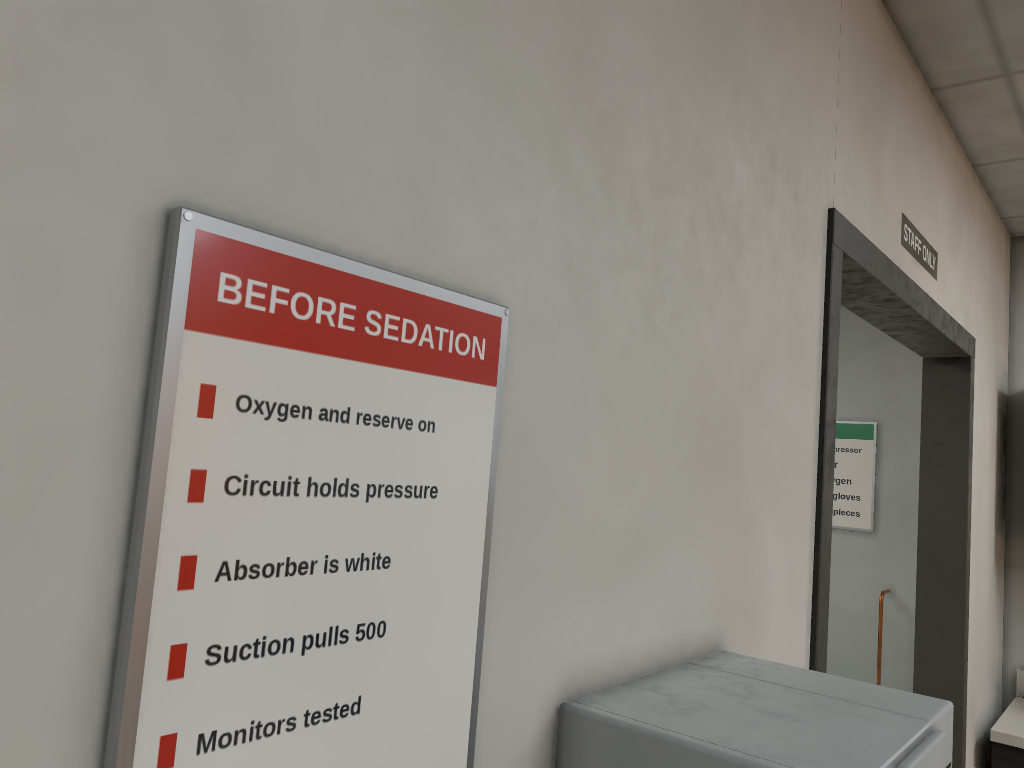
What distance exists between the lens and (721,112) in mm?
1122

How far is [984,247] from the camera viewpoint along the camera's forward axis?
2.804 metres

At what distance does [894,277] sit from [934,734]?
1.218 metres

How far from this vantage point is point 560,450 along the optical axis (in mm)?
821

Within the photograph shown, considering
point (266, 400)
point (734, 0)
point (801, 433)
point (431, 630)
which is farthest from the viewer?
point (801, 433)

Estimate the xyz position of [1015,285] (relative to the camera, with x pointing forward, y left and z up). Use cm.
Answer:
(326.1, -205.2, 40.1)

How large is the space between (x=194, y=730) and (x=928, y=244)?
2.165 m

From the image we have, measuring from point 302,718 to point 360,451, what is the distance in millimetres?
190

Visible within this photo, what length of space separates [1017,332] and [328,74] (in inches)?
134.97

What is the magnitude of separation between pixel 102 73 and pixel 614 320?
57.2cm

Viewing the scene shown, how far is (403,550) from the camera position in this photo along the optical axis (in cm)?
63.4

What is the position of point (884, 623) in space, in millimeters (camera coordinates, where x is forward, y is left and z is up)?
(3413, -1589, -1021)

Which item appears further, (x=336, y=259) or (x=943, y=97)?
(x=943, y=97)

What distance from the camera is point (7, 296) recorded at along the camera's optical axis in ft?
1.400

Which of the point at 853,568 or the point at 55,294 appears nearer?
the point at 55,294

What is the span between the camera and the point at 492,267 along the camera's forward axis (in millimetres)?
737

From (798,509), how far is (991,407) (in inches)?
79.25

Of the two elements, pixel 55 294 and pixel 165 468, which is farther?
pixel 165 468

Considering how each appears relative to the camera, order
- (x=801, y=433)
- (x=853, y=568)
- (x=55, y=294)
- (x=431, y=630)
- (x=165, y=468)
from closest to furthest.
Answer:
(x=55, y=294), (x=165, y=468), (x=431, y=630), (x=801, y=433), (x=853, y=568)

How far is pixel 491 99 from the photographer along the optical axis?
28.97 inches

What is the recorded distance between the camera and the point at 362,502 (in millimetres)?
601

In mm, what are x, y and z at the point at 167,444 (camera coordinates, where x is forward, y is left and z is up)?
(483, 208, -37)

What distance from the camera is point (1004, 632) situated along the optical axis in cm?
314.1
